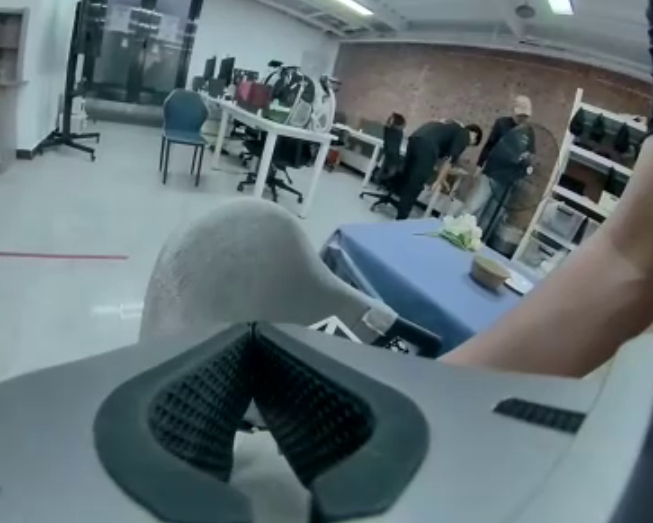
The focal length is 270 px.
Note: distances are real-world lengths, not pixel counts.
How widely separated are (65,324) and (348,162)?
527.2 cm

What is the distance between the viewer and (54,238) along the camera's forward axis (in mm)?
1018

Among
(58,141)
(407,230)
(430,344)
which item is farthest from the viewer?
(58,141)

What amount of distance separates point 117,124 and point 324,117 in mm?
3591

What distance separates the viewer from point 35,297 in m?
0.755

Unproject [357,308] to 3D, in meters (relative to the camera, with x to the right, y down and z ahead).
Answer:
(0.057, 0.087, 0.532)

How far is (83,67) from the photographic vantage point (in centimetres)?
253.3

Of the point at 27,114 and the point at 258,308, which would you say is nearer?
the point at 258,308

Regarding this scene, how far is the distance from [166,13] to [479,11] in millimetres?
4981

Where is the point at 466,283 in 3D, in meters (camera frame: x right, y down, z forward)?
(0.361, 0.065, 0.721)

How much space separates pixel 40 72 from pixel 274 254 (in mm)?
2940

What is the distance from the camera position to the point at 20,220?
95.0cm

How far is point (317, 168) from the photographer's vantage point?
2246 millimetres

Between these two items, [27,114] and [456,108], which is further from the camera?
[456,108]

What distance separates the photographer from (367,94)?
466.0 cm

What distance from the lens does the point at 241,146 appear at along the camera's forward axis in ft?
12.433

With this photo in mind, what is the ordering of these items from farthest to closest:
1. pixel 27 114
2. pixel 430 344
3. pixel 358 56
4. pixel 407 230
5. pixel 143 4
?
pixel 358 56 → pixel 143 4 → pixel 27 114 → pixel 407 230 → pixel 430 344

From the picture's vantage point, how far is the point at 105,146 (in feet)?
7.304

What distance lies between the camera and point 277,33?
158.41 inches

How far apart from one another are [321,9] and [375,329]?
5262 mm

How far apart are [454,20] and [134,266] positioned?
516.6 centimetres

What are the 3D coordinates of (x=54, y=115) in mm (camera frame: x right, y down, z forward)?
(-3005, -1505, 1766)
